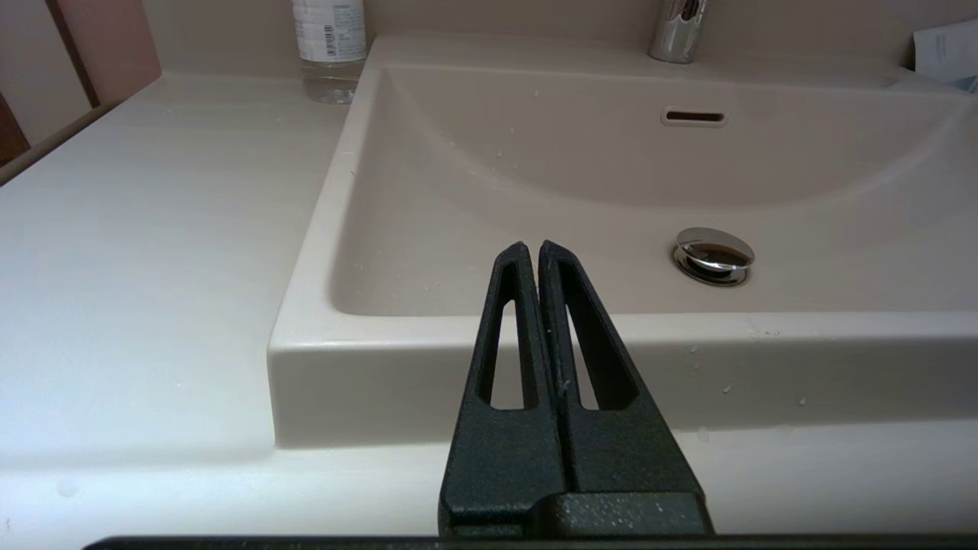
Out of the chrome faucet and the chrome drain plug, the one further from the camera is the chrome faucet.
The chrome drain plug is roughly 6.5 centimetres across.
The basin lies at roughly 48.1 centimetres from the camera.
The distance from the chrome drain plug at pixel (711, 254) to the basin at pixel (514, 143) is 20.9 centimetres.
